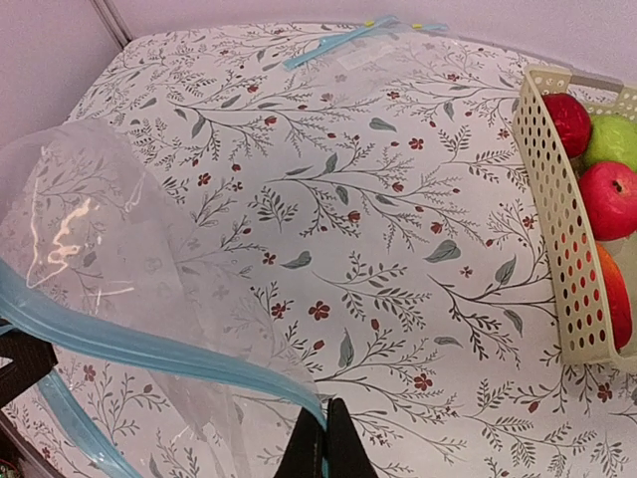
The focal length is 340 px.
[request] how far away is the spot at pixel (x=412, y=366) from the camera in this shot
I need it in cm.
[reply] 25.2cm
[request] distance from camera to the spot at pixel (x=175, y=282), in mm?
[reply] 312mm
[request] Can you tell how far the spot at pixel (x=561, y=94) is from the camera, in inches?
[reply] 10.2in
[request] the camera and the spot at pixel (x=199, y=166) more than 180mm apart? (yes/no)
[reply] yes
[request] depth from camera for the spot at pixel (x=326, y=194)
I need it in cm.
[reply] 33.0cm
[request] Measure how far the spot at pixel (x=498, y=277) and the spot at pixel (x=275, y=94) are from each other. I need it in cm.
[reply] 33.5cm
